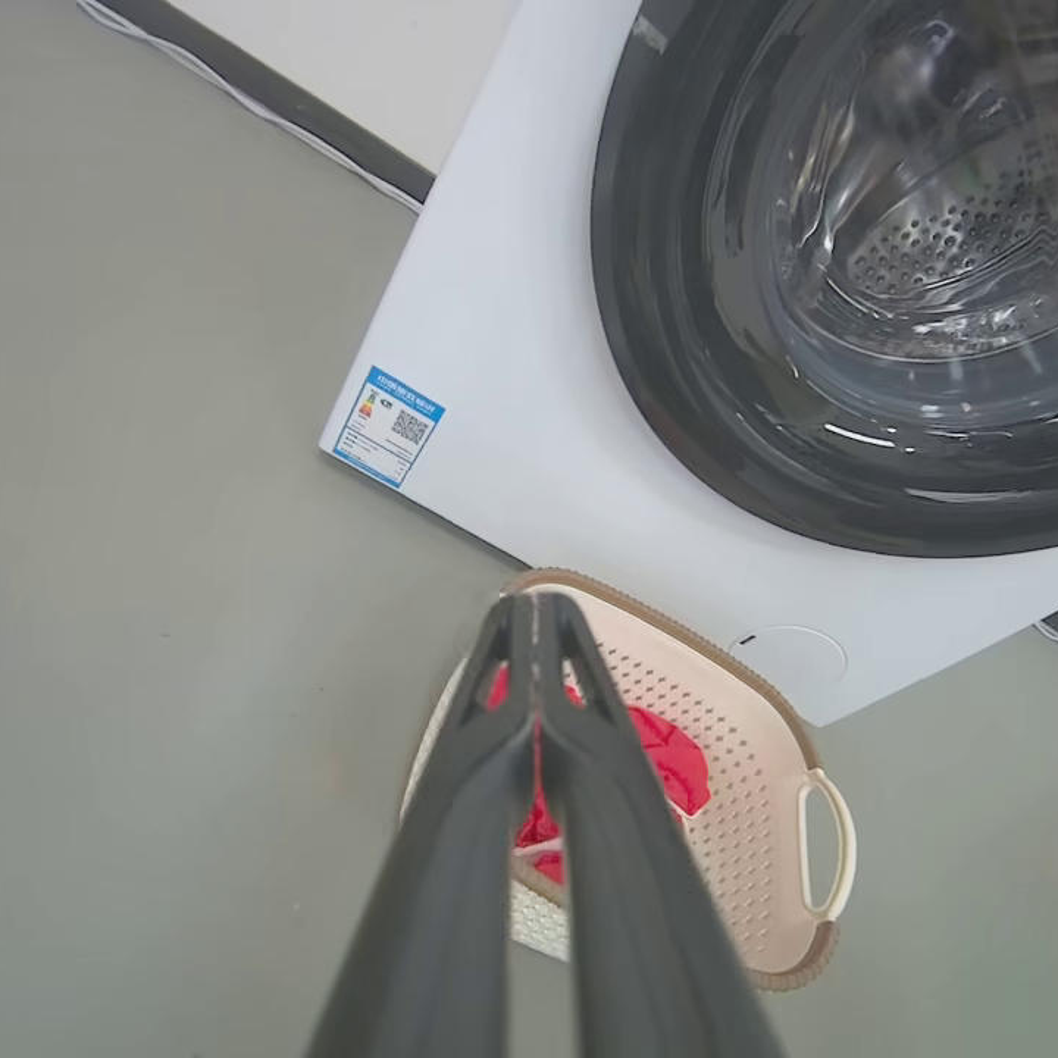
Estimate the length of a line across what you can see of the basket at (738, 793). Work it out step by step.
True size ≈ 27.8 cm
Edges: (609, 588), (834, 943)
Apparent size = √((834 − 609)² + (943 − 588)²) = 420 px
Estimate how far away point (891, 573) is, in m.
0.599
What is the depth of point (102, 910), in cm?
40.5
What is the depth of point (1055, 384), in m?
0.476
